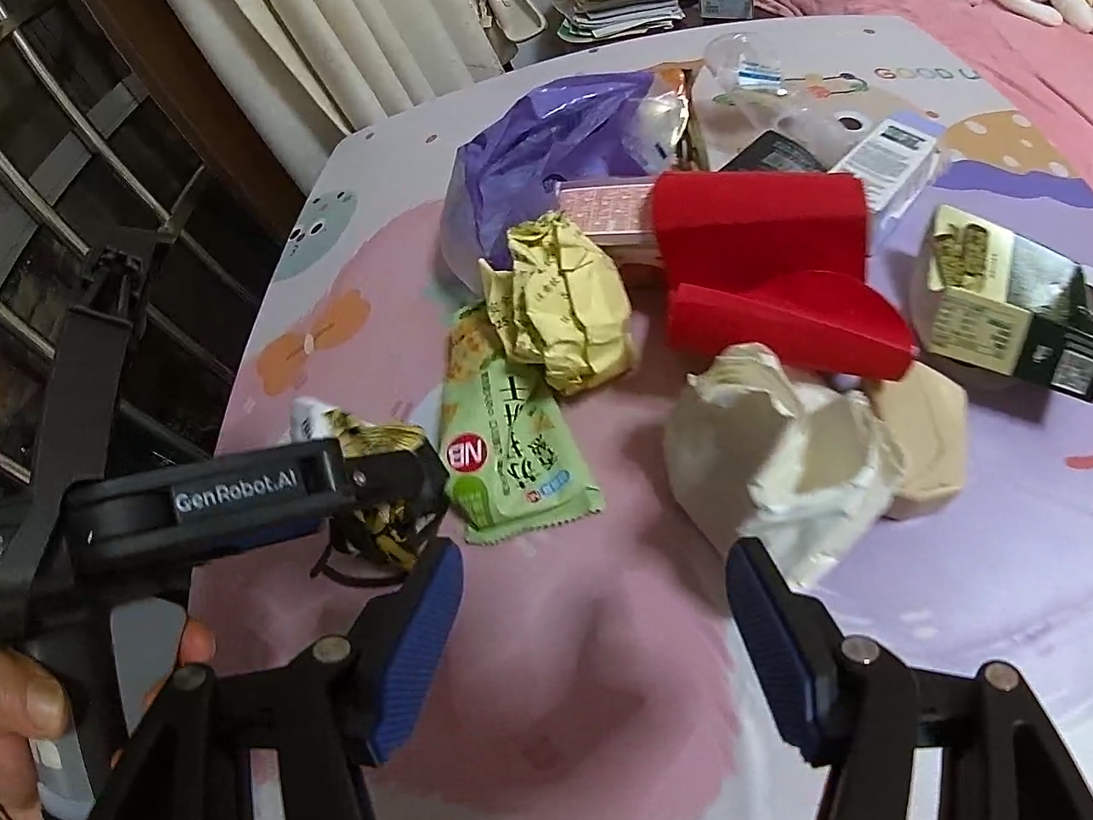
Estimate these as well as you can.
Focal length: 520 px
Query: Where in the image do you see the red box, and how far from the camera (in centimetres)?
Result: (763, 251), 19 cm
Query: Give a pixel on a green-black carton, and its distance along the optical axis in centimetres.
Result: (1010, 310), 15 cm
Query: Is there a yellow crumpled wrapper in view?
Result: yes
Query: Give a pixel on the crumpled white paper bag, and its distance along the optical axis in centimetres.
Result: (780, 463), 13 cm
